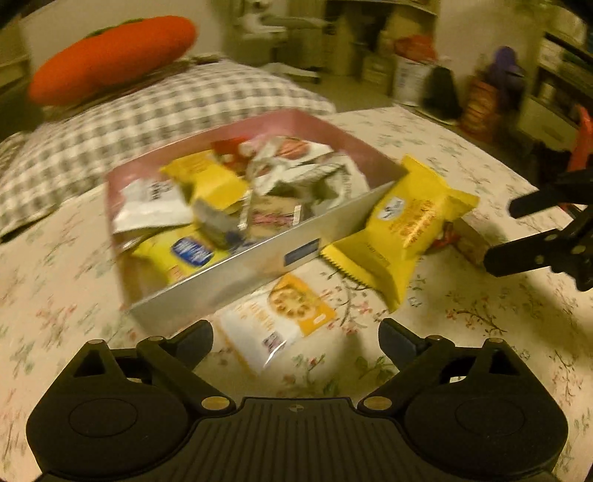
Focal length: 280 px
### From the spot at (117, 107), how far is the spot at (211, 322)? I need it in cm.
37.3 centimeters.

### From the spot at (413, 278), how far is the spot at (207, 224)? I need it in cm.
16.4 centimeters.

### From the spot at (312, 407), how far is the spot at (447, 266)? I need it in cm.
20.9 centimeters.

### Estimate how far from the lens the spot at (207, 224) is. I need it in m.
0.184 meters.

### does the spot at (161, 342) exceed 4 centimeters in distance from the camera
Yes.

